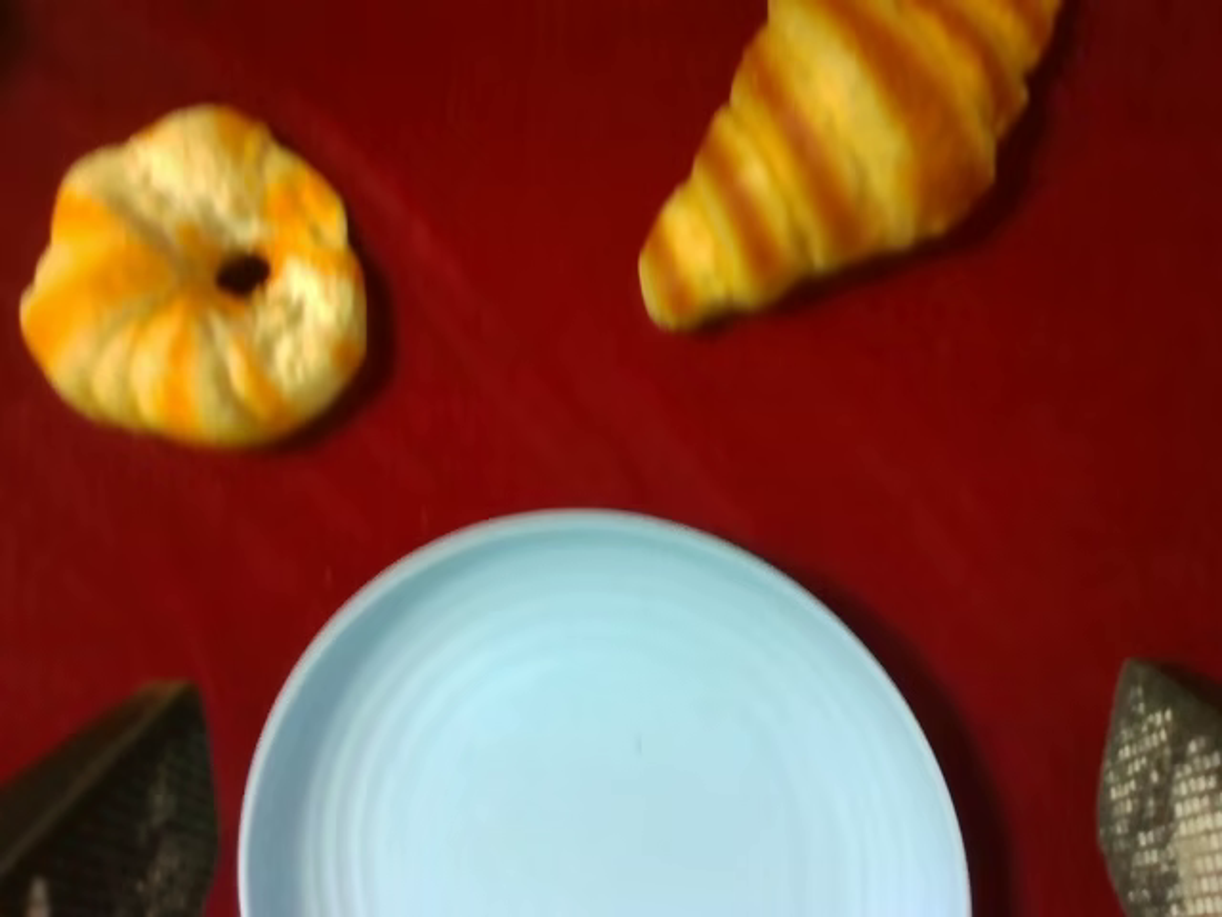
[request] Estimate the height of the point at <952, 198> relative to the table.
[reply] 3 centimeters
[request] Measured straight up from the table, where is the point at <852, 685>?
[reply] 2 centimeters
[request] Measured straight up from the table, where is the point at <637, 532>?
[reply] 3 centimeters
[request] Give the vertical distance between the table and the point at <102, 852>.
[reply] 30 centimeters
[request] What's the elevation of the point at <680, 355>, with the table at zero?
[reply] 0 centimeters
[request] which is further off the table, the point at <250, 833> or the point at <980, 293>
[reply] the point at <250, 833>
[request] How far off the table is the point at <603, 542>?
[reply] 2 centimeters
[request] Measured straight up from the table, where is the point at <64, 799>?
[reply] 30 centimeters
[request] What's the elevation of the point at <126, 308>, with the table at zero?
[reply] 4 centimeters
